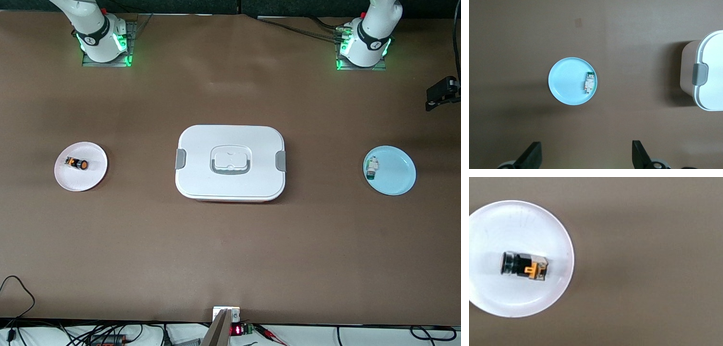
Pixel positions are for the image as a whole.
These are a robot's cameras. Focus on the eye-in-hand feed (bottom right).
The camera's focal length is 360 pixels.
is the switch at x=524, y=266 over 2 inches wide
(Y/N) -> N
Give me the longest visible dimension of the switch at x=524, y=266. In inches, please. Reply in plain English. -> Maybe 2.5 inches.
